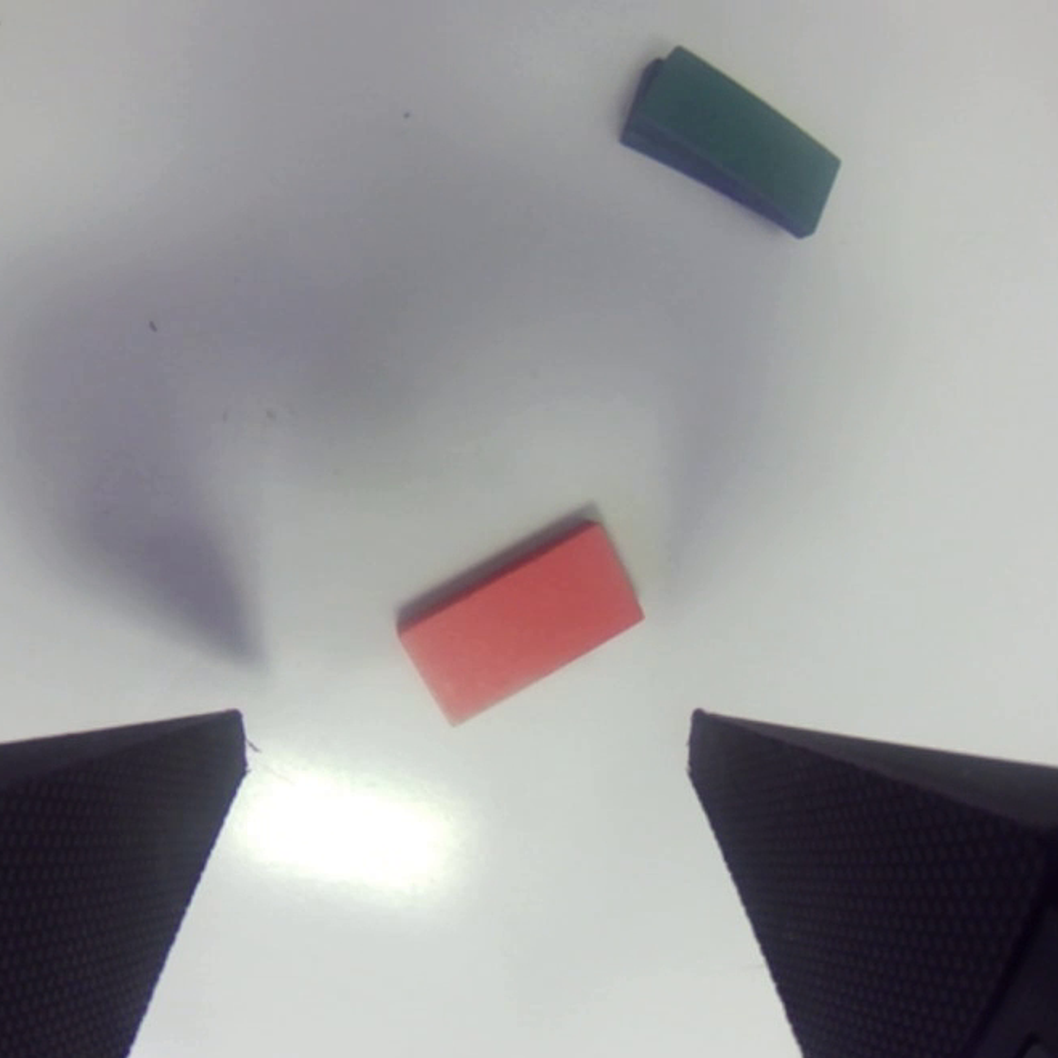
The red brick near 520,617 measures 22 millimetres across.
